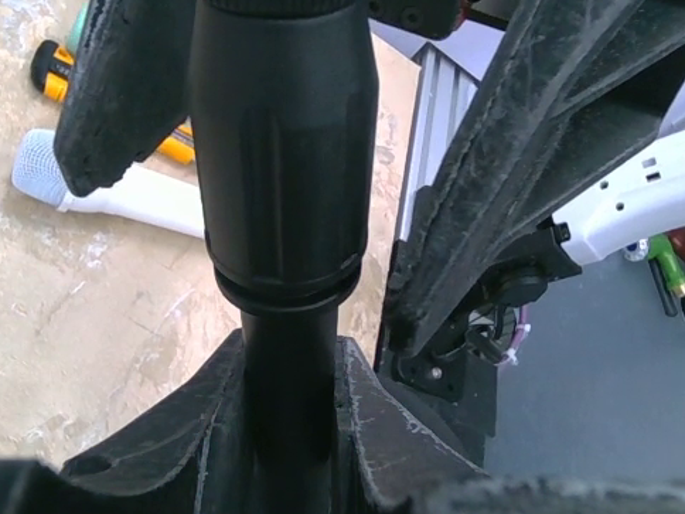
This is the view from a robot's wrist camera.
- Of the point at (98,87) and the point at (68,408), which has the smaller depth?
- The point at (98,87).
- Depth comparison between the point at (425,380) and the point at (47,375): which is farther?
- The point at (425,380).
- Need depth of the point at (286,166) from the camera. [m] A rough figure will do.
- Roughly 0.08 meters.
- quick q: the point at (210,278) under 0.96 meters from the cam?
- Yes.
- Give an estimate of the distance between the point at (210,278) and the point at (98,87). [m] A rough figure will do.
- Roughly 0.34 meters.
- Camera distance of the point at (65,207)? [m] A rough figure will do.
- Roughly 0.37 meters.
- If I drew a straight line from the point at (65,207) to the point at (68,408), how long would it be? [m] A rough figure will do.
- Roughly 0.12 meters.
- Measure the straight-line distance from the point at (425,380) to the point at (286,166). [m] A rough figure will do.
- Roughly 0.44 meters.
